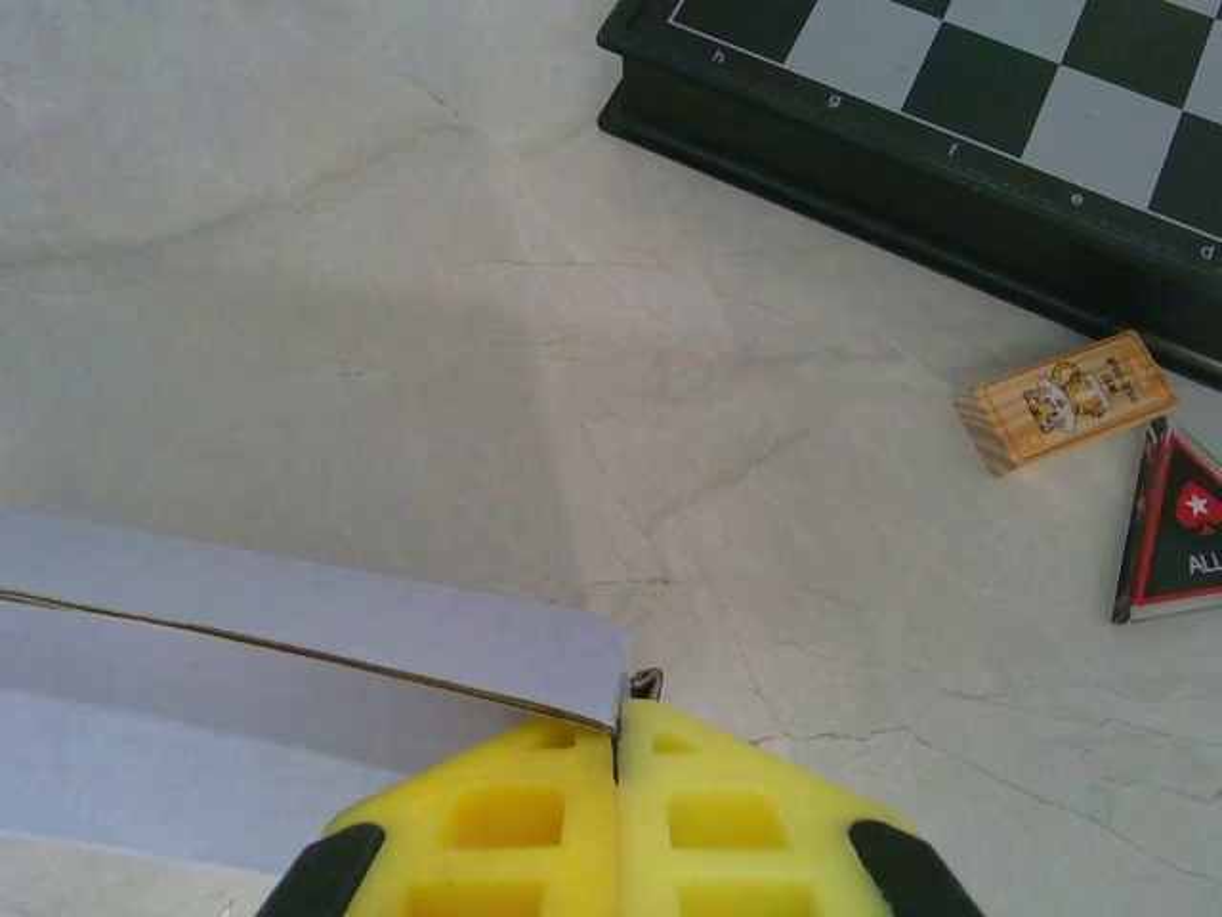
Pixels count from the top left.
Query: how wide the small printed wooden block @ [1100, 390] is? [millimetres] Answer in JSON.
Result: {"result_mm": 28}
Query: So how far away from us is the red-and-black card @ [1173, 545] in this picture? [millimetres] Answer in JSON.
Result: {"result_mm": 230}
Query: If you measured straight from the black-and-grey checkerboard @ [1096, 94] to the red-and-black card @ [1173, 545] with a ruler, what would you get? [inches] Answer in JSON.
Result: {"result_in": 5.7}
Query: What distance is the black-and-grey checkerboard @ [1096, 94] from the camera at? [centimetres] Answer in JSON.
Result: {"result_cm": 23.5}
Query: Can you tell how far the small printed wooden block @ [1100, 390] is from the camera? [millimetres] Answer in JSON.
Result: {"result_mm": 236}
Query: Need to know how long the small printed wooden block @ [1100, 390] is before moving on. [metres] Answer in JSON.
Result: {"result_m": 0.062}
